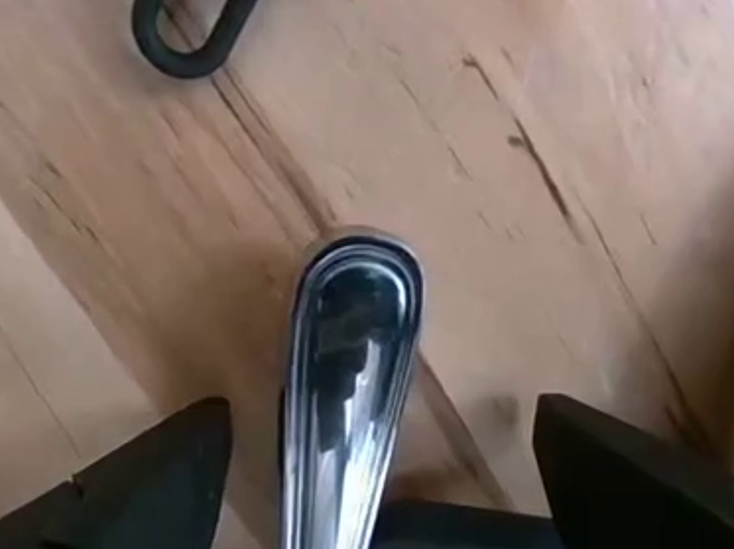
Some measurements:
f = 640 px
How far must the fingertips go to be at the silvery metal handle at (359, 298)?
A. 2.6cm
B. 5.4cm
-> A
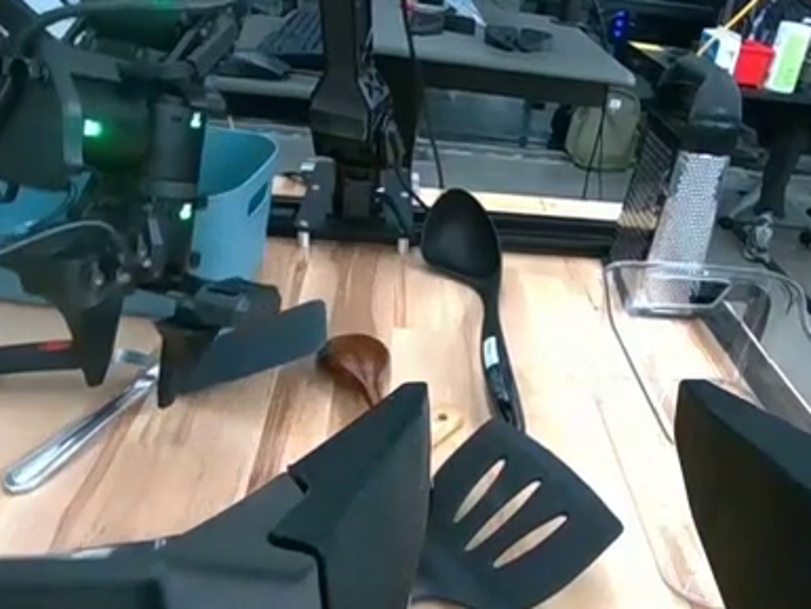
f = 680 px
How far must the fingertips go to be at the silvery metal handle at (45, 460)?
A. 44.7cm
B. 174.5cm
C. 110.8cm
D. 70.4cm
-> A
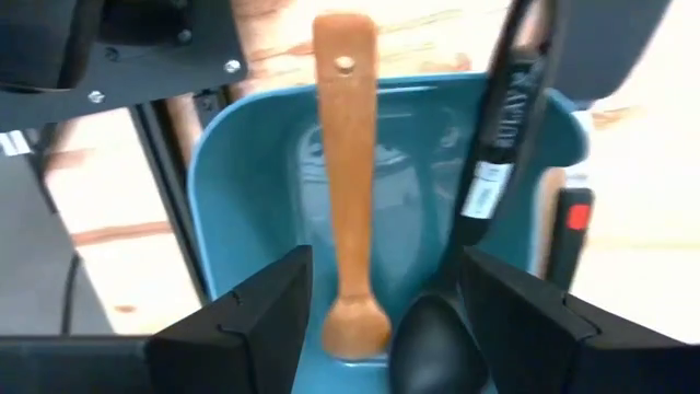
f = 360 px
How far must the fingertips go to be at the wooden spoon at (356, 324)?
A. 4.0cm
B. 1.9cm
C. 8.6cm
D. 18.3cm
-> D
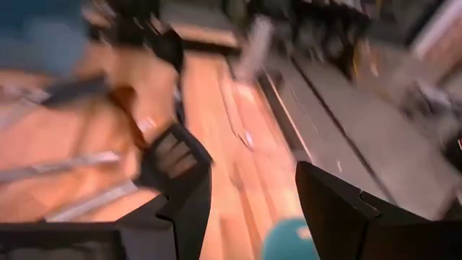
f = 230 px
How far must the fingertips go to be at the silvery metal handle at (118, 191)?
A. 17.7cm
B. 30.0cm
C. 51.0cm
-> B
